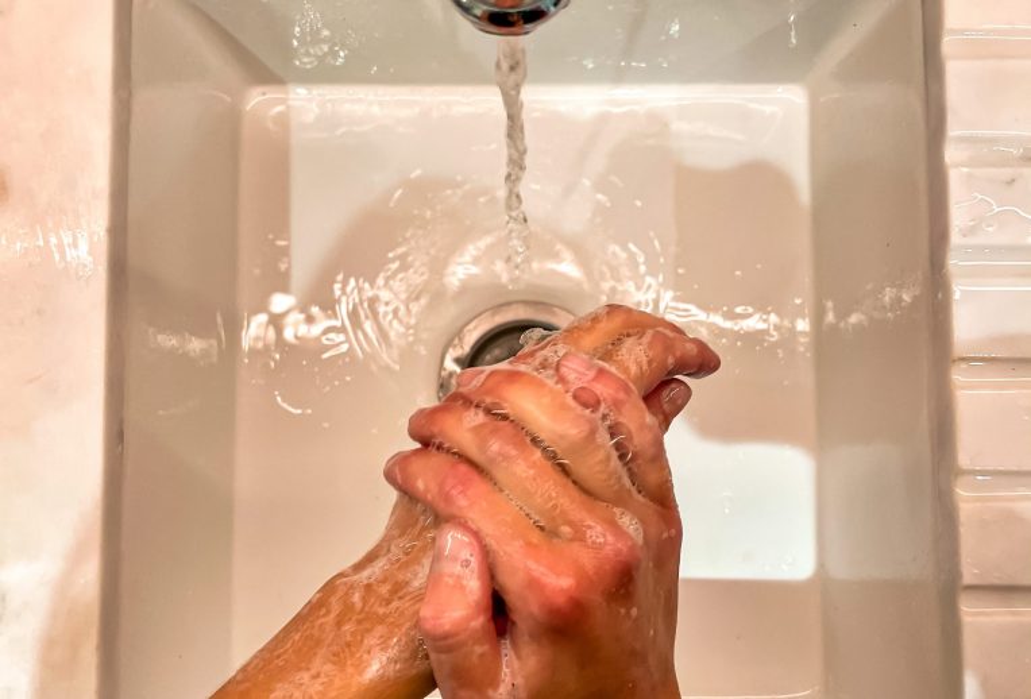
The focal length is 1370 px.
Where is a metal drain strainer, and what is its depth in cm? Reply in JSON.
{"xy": [497, 336], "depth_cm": 84.1}
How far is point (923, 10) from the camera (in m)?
0.695
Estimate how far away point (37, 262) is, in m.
0.664
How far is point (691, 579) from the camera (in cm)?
81.4
